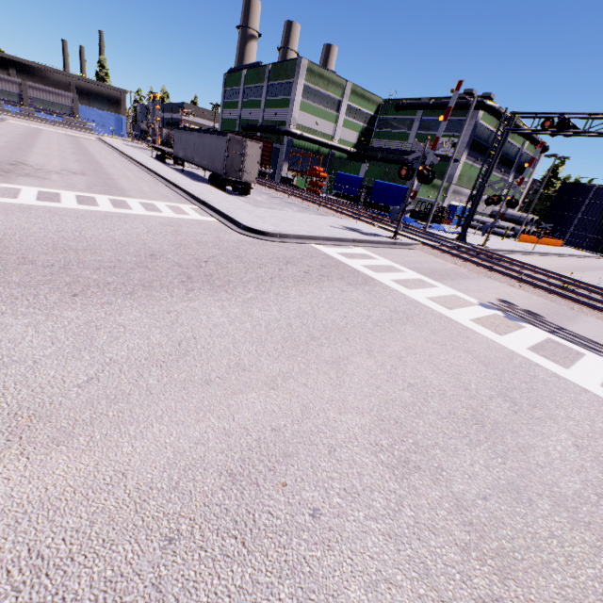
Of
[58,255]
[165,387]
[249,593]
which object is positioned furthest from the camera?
[58,255]

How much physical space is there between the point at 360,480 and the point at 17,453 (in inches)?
122

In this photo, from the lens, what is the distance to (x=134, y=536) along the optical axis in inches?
87.3

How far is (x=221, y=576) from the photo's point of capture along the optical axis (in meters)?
2.12

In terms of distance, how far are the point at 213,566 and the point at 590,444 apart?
5304mm

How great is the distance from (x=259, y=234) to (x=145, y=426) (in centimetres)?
933

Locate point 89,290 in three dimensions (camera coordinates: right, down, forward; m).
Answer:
(-3.69, -0.19, 5.26)

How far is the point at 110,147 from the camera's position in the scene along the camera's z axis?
123 feet

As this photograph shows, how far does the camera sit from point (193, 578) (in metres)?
2.08

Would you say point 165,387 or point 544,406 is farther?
point 544,406

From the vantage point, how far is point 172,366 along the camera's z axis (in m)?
3.97

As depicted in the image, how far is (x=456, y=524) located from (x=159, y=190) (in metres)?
18.3

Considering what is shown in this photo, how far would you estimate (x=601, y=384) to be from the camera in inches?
246

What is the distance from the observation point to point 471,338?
7.00 metres

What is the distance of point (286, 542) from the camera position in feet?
7.87

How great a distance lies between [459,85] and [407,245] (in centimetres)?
752

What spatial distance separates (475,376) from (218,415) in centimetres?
456

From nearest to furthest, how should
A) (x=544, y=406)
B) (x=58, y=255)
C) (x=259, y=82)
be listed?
(x=544, y=406) → (x=58, y=255) → (x=259, y=82)

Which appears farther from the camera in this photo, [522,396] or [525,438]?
[522,396]

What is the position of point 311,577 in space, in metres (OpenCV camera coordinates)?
(0.07, 2.04, 2.23)

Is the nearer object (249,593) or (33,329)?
(249,593)

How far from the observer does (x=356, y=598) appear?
2.17m

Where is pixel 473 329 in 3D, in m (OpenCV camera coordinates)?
(4.32, 0.70, 7.58)
